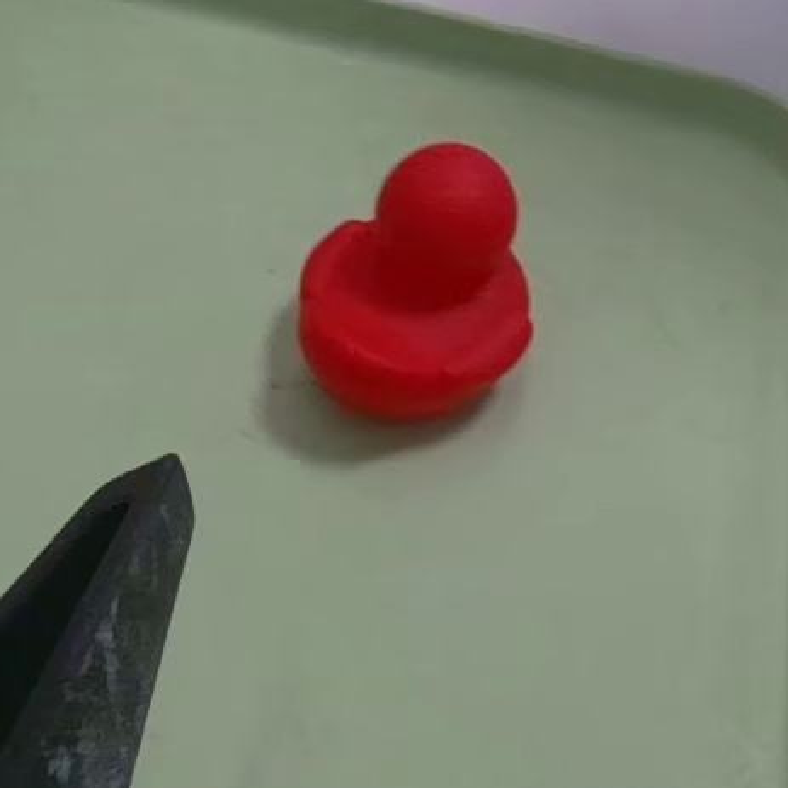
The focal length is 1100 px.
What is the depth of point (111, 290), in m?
0.23
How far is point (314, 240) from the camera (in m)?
0.24
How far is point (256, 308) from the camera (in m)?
0.23
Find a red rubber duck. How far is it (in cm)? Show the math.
Position in the image: (416, 300)
Opposite edges: (327, 391), (516, 206)
Size in pixels = √((516 − 327)² + (391 − 206)²) = 264 px
Real size ≈ 4.9 cm
Distance from the camera = focal length × real size ÷ size in pixels = 1100 × 4.9 ÷ 264 = 20.4 cm
